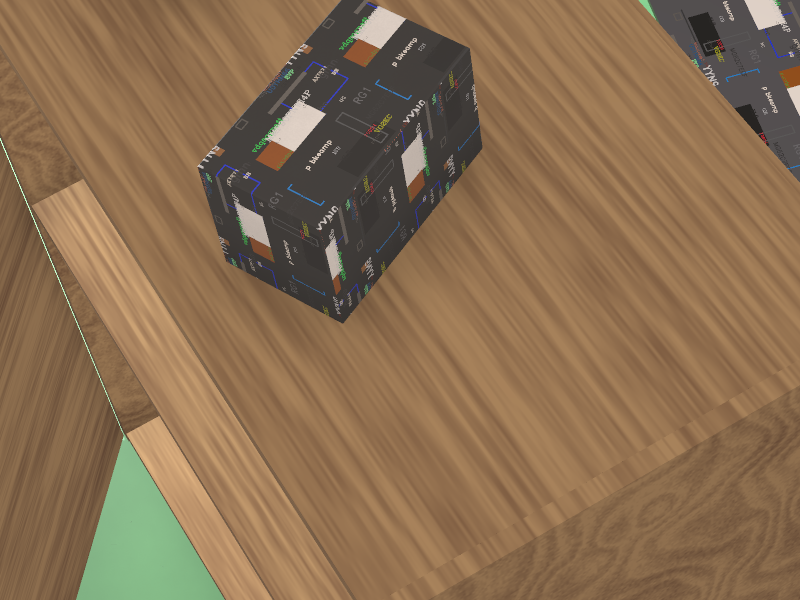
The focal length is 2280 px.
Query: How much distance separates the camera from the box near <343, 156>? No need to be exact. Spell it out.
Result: Ninety-nine centimetres
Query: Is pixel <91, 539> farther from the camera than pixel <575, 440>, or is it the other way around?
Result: Pixel <91, 539>
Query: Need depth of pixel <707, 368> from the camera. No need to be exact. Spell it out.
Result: One hundred centimetres
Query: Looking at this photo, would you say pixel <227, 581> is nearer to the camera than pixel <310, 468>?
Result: No
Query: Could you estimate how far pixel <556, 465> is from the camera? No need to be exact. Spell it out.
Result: Ninety-eight centimetres
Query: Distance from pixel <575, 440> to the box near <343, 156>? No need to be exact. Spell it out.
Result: Sixteen centimetres
